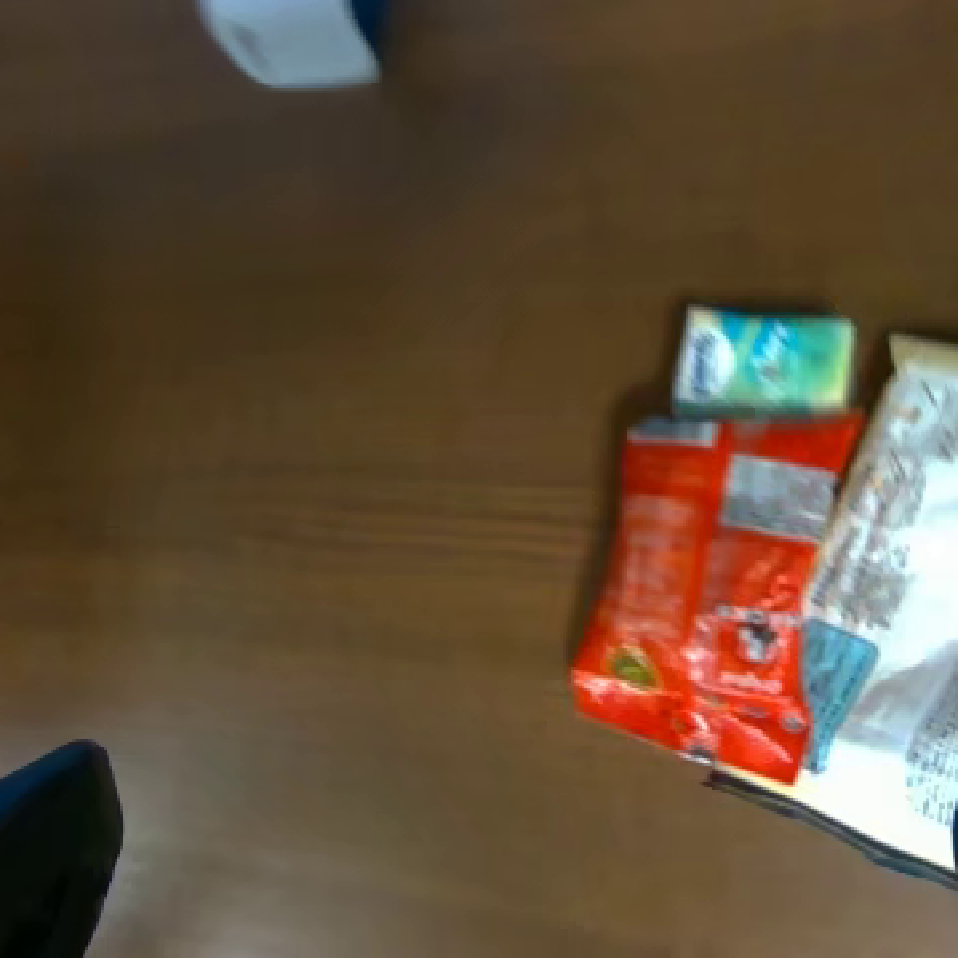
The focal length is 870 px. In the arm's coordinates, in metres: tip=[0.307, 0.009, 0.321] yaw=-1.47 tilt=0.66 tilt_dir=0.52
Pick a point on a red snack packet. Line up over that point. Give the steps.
Red snack packet: pixel (687, 676)
Where the gripper would land: (738, 667)
Gap right in the image ≈ -0.022 m
Gap up in the image ≈ -0.005 m
Image right, in the arm's axes = (cos(yaw), sin(yaw)) = (cos(-1.47), sin(-1.47)) = (0.101, -0.995)
Image up, in the arm's axes = (-sin(yaw), cos(yaw)) = (0.995, 0.101)
Move = gap right × image right + gap up × image up = -0.022 × (0.101, -0.995) + (-0.005) × (0.995, 0.101) = (-0.007, 0.021) m
Goal = tip + move = (0.307, 0.009) + (-0.007, 0.021) = (0.300, 0.030) m
Distance to move = √((-0.007)² + 0.021²) = 0.022 m
Lined up to begin with (within 0.02 m)? 0.022 ≥ 0.02, so no
